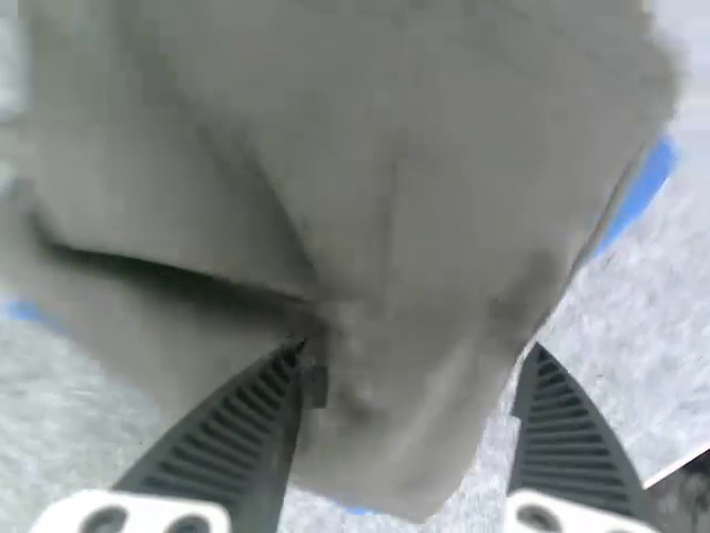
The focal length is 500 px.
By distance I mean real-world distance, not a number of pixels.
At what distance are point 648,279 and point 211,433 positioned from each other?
0.679 feet

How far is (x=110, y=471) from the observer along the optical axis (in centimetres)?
22.1

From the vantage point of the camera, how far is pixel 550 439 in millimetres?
95

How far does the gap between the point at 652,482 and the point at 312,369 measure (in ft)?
0.737

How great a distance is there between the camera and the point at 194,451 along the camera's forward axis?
0.087m

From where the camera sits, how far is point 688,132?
21.1 centimetres

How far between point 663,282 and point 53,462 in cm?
28.2

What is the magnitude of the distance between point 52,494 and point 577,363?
9.62 inches

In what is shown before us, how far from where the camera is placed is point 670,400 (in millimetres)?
242

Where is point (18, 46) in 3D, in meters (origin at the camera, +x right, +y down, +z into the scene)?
(-0.124, -0.078, 0.176)

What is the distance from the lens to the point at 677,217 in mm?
220

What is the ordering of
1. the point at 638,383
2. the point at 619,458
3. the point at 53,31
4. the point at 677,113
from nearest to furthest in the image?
the point at 619,458 → the point at 53,31 → the point at 677,113 → the point at 638,383

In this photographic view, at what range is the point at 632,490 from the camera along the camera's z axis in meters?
0.081

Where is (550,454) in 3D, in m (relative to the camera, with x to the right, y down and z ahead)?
(0.034, 0.034, 0.092)

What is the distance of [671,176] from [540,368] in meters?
0.148

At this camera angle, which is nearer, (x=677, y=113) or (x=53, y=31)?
(x=53, y=31)

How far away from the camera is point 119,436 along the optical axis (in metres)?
0.219

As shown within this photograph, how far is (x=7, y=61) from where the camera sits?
0.178 metres

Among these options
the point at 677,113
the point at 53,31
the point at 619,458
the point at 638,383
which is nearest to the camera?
the point at 619,458

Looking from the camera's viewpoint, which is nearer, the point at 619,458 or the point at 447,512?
the point at 619,458

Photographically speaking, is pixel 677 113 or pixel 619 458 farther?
pixel 677 113

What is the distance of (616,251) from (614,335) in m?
0.040

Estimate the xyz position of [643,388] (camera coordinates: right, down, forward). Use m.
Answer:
(0.133, 0.058, 0.239)
